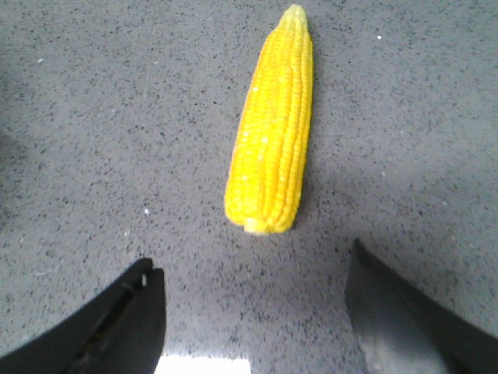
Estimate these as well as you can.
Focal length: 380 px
What lateral correction lines the TCP up with the corn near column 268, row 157 in inches? Format: JSON Count right as positive.
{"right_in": 0.4}
How deep is the corn relative to the fingertips, in the gripper's pointing direction in inches? Format: JSON
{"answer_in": 5.7}
